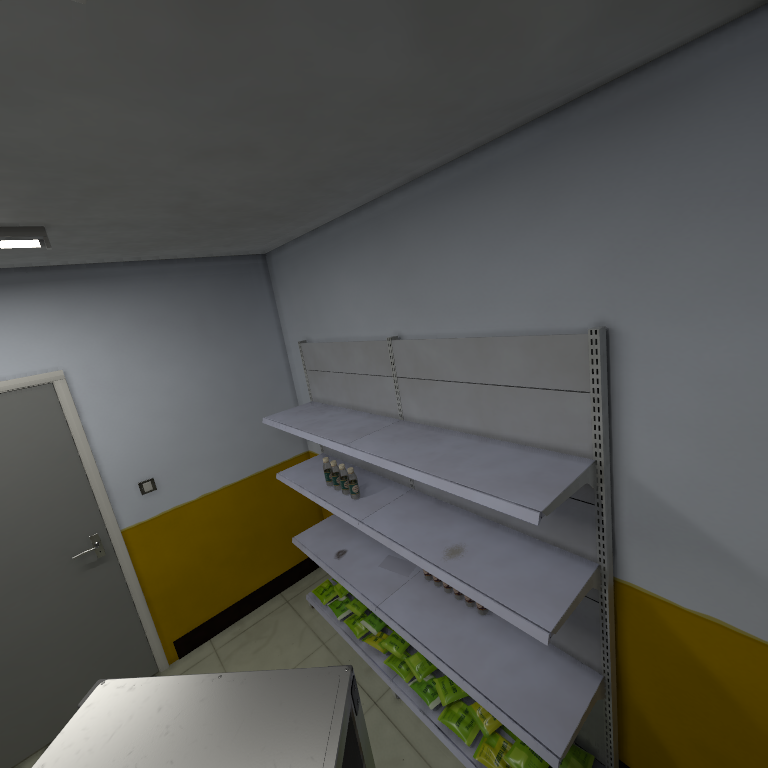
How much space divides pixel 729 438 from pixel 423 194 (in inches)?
51.73

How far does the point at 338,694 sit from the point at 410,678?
1.93 metres

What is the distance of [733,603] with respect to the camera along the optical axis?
3.583ft

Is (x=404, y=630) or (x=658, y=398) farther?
(x=404, y=630)

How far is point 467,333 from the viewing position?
155.5cm

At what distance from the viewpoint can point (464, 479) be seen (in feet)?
4.08

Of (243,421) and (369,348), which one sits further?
(243,421)

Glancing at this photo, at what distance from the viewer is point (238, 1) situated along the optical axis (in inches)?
21.72

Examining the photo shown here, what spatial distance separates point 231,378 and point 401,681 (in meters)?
2.12

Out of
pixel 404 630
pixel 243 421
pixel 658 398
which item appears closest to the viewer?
pixel 658 398

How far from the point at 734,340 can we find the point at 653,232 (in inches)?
13.51

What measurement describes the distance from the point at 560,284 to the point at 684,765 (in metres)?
1.77

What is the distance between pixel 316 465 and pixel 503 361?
5.257 ft

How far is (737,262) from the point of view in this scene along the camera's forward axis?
898 mm

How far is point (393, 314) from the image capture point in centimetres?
186.6

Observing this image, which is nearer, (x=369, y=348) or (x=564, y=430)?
(x=564, y=430)

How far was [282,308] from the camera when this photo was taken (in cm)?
276.0

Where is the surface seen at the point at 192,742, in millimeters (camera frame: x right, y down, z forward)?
(-232, 434, 452)

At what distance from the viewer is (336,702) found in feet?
1.54

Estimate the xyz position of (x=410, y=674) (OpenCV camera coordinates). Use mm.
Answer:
(143, 1565, 2010)

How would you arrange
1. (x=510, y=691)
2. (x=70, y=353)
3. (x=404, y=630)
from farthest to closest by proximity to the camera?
(x=70, y=353)
(x=404, y=630)
(x=510, y=691)

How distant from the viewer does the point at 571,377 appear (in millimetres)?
1216

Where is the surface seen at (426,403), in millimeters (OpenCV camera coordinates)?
(202, 93, 1771)
